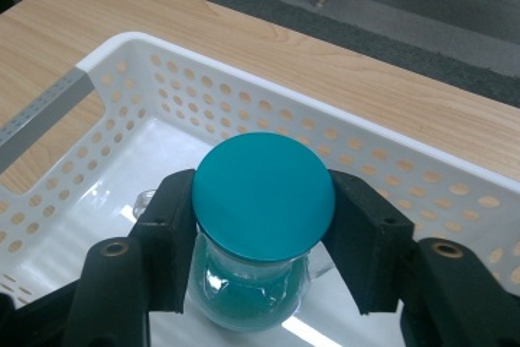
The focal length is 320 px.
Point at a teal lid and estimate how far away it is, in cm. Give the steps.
Position in the image: (263, 191)
Edge pixels: (192, 197), (334, 197)
Apparent size = 334 - 192 = 142 px
Physical size ≈ 3.9 cm
Distance = focal length * physical size / apparent size = 320 * 3.9 / 142 = 8.8 cm
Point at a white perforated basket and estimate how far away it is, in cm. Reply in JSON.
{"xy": [10, 242], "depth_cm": 19.2}
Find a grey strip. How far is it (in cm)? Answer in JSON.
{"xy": [15, 138], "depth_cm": 17.0}
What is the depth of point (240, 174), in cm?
8.9
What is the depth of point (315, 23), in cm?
130.0
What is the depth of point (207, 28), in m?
0.331
